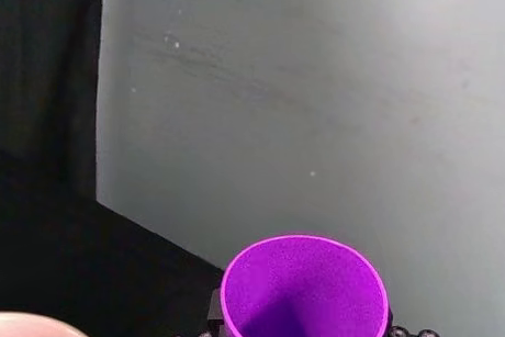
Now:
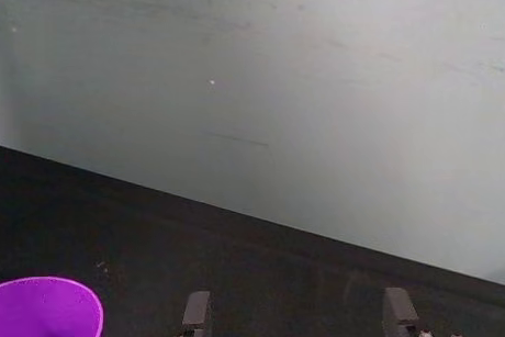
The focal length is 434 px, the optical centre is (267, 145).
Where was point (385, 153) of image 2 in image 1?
[480, 277]
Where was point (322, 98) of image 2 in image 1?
[422, 210]
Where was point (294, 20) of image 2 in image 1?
[407, 132]
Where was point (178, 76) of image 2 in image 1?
[280, 161]
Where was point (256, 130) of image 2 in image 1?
[348, 227]
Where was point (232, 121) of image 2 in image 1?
[325, 213]
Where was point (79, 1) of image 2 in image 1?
[200, 77]
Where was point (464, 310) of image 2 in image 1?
out of view
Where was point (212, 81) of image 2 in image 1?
[313, 173]
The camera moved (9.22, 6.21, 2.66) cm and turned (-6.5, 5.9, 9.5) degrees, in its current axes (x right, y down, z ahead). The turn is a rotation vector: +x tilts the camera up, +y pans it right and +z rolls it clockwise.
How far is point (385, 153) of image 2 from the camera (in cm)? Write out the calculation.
Match in image 1: (480, 277)
Lens distortion: small
Corrected for the turn = (480, 277) rotated by (6.5, -5.9, -9.5) degrees = (437, 190)
Parallax in x = 437 − 385 = 52 px
Pixels from centre = 437 − 267 = 170 px
Depth = (focal length × move right − pixels from centre × move ahead) / parallax = (434 × 9.22 − 170 × 2.66) / 52 = (4001.48 − 452.2) / 52 = 3549.28 / 52 = 68.3 cm
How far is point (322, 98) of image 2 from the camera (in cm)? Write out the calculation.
Match in image 1: (422, 210)
Lens distortion: small
Corrected for the turn = (422, 210) rotated by (6.5, -5.9, -9.5) degrees = (377, 137)
Parallax in x = 377 − 322 = 55 px
Pixels from centre = 377 − 267 = 110 px
Depth = (focal length × move right − pixels from centre × move ahead) / parallax = (434 × 9.22 − 110 × 2.66) / 55 = (4001.48 − 292.6) / 55 = 3708.88 / 55 = 67.4 cm
